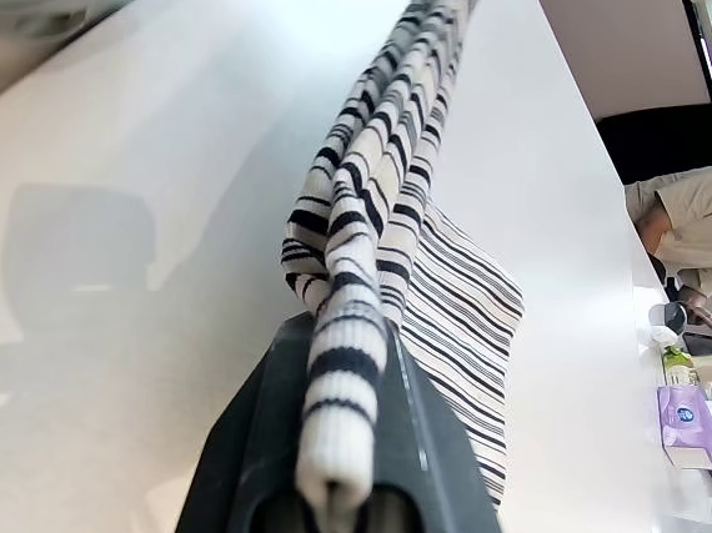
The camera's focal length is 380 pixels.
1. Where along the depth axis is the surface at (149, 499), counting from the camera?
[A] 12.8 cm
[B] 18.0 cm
[A]
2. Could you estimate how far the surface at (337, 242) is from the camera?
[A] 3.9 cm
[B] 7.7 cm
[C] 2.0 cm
[B]
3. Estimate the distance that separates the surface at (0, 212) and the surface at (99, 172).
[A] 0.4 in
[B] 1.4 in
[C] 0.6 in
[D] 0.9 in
[B]
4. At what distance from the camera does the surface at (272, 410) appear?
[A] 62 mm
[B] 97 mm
[A]
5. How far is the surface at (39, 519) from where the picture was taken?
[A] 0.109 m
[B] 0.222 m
[A]
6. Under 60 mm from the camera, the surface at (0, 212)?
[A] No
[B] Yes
[A]
